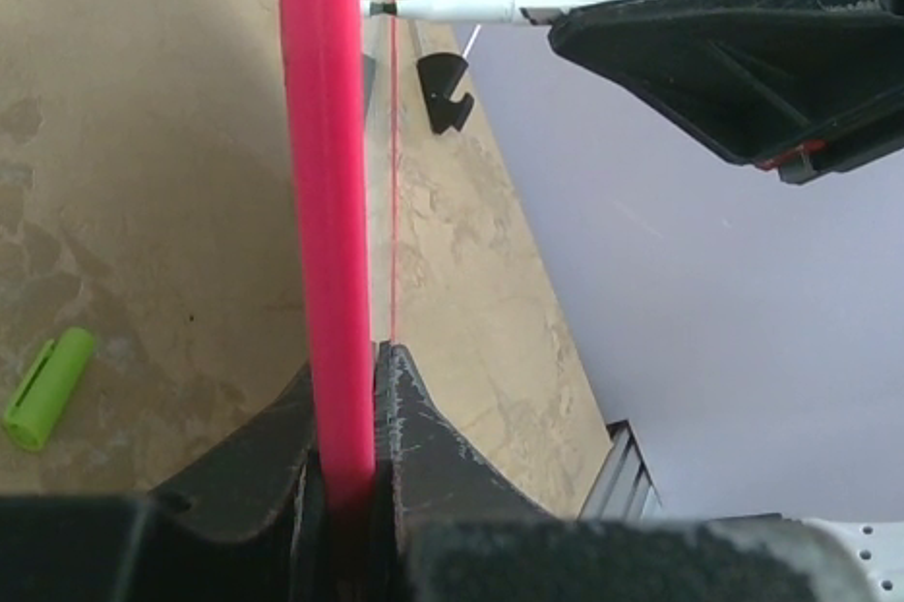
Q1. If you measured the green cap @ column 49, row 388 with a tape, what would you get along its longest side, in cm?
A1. Approx. 4 cm.

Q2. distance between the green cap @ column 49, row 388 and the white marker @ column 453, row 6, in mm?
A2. Approx. 169 mm.

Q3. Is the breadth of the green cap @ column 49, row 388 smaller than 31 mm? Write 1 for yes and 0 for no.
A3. 1

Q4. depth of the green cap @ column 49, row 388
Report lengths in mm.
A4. Approx. 236 mm.

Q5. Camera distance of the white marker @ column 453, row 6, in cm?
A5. Approx. 18 cm.

